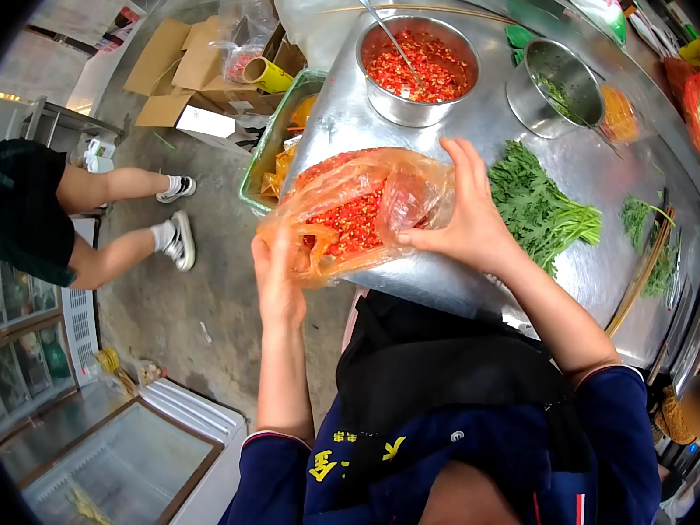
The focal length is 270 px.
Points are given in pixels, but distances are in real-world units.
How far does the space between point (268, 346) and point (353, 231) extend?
178 millimetres

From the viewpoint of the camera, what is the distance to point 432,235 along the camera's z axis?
248 millimetres

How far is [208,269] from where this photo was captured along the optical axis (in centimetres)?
116.4

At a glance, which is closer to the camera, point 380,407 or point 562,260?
point 380,407

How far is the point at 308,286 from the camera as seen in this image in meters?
0.335

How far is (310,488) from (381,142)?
411 mm

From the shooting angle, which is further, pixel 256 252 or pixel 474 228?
pixel 256 252

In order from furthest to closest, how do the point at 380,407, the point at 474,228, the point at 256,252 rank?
the point at 256,252 → the point at 474,228 → the point at 380,407

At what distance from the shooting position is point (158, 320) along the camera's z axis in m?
1.234

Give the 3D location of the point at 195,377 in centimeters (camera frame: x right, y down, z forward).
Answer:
(-87.5, 64.1, 123.2)

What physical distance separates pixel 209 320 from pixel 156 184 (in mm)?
692

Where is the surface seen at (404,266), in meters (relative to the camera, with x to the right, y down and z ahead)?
(0.075, 0.006, 0.368)

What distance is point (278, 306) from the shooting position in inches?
10.87

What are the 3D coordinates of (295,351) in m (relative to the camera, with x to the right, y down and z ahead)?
(-0.064, 0.104, 0.301)

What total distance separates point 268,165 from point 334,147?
368 mm

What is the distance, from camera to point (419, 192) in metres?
0.258

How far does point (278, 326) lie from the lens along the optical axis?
11.05 inches

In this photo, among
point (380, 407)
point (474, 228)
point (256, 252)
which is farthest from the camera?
point (256, 252)

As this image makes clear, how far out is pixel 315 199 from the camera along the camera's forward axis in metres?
0.315

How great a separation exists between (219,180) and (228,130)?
346 millimetres

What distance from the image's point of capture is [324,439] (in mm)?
196

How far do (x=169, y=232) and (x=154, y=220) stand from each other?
0.809 meters
